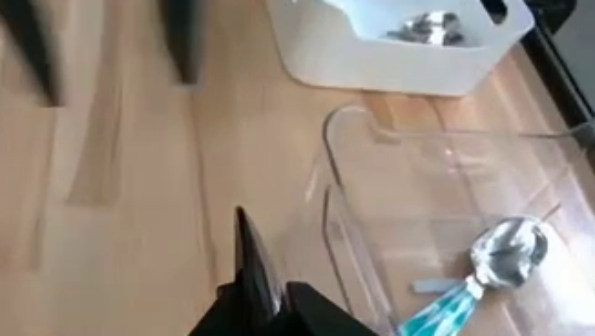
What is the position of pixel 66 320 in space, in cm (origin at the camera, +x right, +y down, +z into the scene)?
(-12.6, 8.3, 30.7)

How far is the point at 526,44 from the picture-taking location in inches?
25.53

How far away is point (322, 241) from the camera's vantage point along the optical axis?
1.316ft

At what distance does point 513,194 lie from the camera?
497 millimetres

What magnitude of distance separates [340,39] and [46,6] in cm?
23.2

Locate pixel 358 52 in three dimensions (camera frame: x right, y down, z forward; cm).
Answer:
(4.5, -8.8, 47.3)

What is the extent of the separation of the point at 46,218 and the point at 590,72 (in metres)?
2.428

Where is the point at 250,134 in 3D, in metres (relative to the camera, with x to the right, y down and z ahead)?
(-0.036, -0.025, 0.444)

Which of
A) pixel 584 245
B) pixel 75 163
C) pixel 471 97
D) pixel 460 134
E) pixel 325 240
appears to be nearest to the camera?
pixel 75 163

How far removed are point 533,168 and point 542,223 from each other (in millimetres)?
59

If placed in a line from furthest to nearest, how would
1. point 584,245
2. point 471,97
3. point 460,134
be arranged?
point 471,97 > point 460,134 > point 584,245

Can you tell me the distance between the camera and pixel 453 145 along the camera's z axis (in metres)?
0.512

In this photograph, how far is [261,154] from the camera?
1.427 ft

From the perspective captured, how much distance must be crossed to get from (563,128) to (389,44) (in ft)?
0.684

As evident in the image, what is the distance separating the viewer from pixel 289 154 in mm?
444

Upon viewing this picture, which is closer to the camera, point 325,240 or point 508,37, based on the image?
point 325,240

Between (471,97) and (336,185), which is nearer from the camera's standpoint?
(336,185)

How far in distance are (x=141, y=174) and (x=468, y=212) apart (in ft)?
0.808

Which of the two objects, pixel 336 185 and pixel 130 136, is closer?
pixel 130 136

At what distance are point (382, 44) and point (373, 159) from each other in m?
0.088

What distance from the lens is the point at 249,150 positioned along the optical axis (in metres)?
0.432

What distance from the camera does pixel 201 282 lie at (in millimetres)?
350

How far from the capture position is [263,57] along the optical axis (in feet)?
1.658
